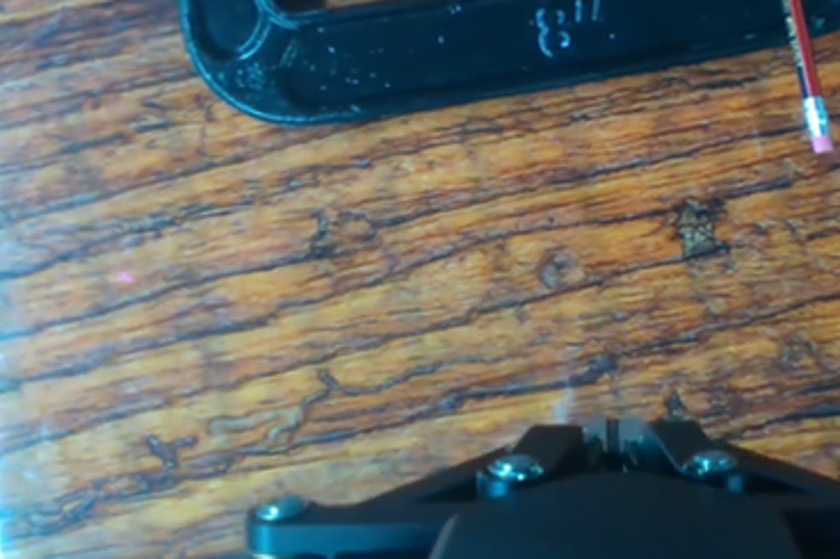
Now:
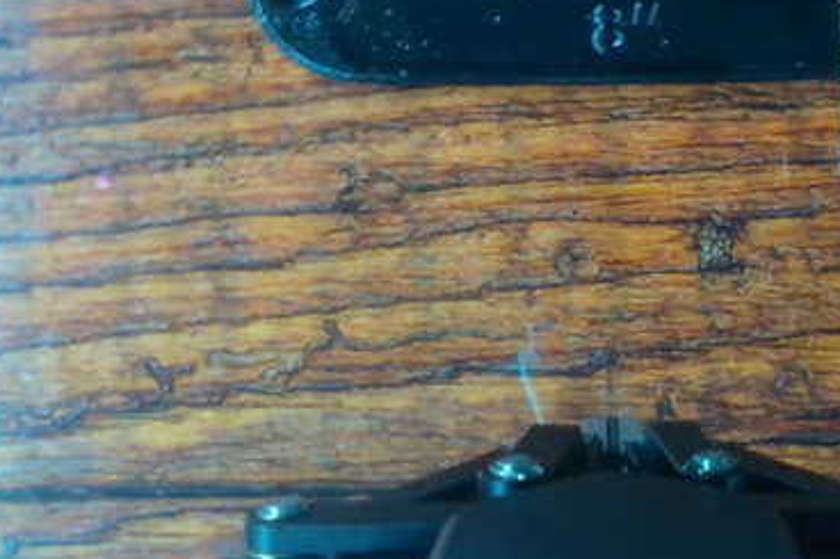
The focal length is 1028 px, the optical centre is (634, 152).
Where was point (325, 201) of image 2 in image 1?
[298, 250]
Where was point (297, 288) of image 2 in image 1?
[285, 342]
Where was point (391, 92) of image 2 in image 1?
[347, 130]
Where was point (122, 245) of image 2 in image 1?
[104, 326]
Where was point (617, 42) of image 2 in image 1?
[564, 43]
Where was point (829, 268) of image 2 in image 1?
[814, 234]
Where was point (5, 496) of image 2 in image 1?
out of view
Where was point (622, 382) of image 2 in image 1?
[626, 384]
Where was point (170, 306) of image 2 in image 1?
[161, 381]
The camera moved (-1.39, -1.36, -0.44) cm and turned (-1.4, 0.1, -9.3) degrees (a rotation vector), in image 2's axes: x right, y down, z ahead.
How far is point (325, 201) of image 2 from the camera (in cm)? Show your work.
In image 1: (298, 250)
Lens distortion: small
Without the rotation = (298, 250) rotated by (1.4, -0.1, 9.3) degrees = (287, 169)
Disparity in x = 287 - 325 = -38 px
Pixels from centre = 287 - 634 = -347 px
Depth = (focal length * move right - pixels from centre * move ahead) / disparity = (1028 * (-1.39) - (-347) * (-0.44)) / (-38) = (-1428.92 - 152.68) / (-38) = -1581.6 / (-38) = 41.6 cm
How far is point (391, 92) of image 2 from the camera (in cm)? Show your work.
In image 1: (347, 130)
Lens distortion: small
Without the rotation = (347, 130) rotated by (1.4, -0.1, 9.3) degrees = (354, 59)
Disparity in x = 354 - 391 = -37 px
Pixels from centre = 354 - 634 = -280 px
Depth = (focal length * move right - pixels from centre * move ahead) / disparity = (1028 * (-1.39) - (-280) * (-0.44)) / (-37) = (-1428.92 - 123.2) / (-37) = -1552.12 / (-37) = 41.9 cm
